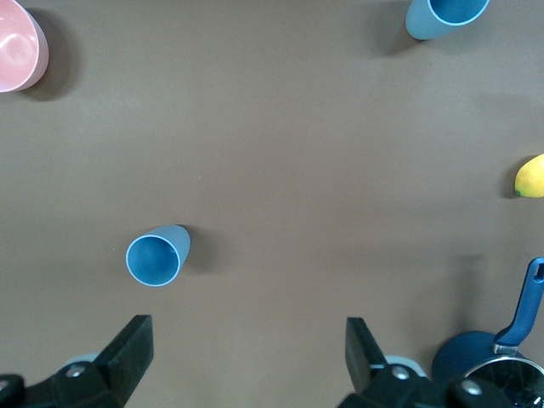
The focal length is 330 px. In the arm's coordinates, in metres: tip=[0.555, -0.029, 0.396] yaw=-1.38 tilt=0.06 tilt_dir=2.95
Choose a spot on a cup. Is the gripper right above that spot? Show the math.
Cup: at (157, 254)
Where the gripper would land: (270, 201)
Error right in the picture: about -0.183 m
Error up in the picture: about -0.080 m
Picture right, in the arm's axes = (cos(yaw), sin(yaw)) = (cos(-1.38), sin(-1.38)) = (0.190, -0.982)
Picture up, in the arm's axes = (-sin(yaw), cos(yaw)) = (0.982, 0.190)
Move = error right * picture right + error up * picture up = -0.183 * (0.190, -0.982) + (-0.080) * (0.982, 0.190) = (-0.113, 0.165) m
Target = tip + move = (0.555, -0.029) + (-0.113, 0.165) = (0.442, 0.136) m
Length of the move = sqrt((-0.113)^2 + 0.165^2) = 0.200 m
Lined up (within 0.02 m)? 0.200 >= 0.02, so no
